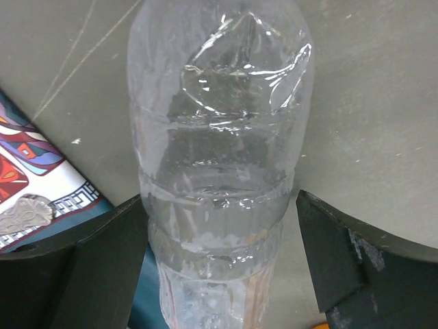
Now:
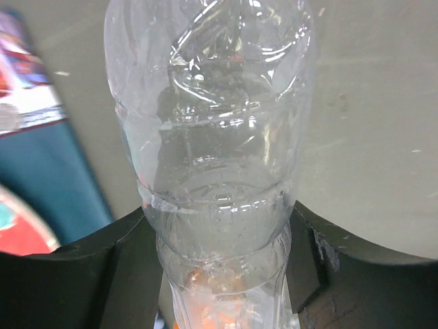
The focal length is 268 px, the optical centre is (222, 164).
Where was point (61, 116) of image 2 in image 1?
[93, 197]
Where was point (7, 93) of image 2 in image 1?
[25, 183]
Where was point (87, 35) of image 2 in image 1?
[87, 80]
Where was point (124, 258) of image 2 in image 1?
on the gripper
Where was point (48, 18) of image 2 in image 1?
[29, 73]
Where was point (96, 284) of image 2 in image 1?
on the gripper
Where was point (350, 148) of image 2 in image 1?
out of view
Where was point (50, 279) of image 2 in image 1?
on the gripper
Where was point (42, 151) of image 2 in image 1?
hidden
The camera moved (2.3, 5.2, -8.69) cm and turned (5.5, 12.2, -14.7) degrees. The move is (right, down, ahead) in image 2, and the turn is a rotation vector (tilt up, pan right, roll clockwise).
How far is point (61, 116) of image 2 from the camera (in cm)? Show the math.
Same point in image 1: (93, 197)
Lens distortion: small
Corrected for the turn = (93, 197) rotated by (-5.5, -12.2, 14.7) degrees = (3, 183)
Shift in y = 183 - 116 = 67 px
Pixels from centre = 183 - 164 = 19 px
Depth = (focal length * move down - pixels from centre * move ahead) / shift = (268 * 5.2 - 19 * (-8.69)) / 67 = (1393.6 - (-165.11)) / 67 = 1558.71 / 67 = 23.3 cm
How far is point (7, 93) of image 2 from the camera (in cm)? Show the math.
Same point in image 1: (25, 183)
Lens distortion: small
Corrected for the turn = (25, 183) rotated by (-5.5, -12.2, 14.7) degrees = (-83, 145)
Shift in x = -83 - 7 = -90 px
Pixels from centre = -83 - 222 = -305 px
Depth = (focal length * move right - pixels from centre * move ahead) / shift = (268 * 2.3 - (-305) * (-8.69)) / (-90) = (616.4 - 2650.45) / (-90) = -2034.05 / (-90) = 22.6 cm
